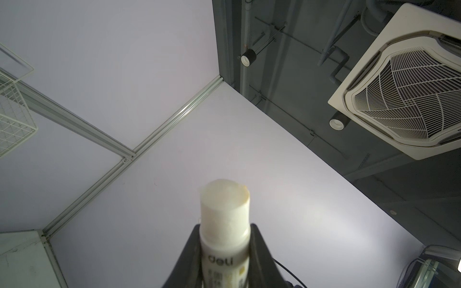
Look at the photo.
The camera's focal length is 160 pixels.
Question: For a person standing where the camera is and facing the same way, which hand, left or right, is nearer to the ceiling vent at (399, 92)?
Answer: Right.

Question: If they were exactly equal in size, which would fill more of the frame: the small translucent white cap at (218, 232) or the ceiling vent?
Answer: The small translucent white cap.

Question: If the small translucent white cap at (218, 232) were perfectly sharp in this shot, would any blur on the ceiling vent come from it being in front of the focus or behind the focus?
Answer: Behind the focus.

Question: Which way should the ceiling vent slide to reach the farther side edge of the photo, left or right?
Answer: Left.

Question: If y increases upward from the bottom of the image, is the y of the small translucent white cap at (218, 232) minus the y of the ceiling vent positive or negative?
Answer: Negative.

